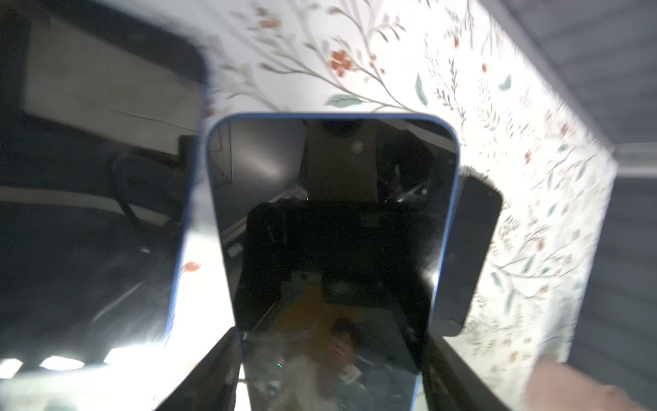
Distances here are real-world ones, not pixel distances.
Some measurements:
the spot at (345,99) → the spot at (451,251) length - 6.3 inches
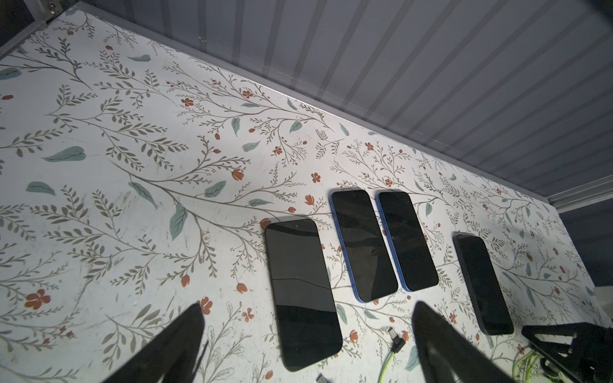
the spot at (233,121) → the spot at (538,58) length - 19.5 inches
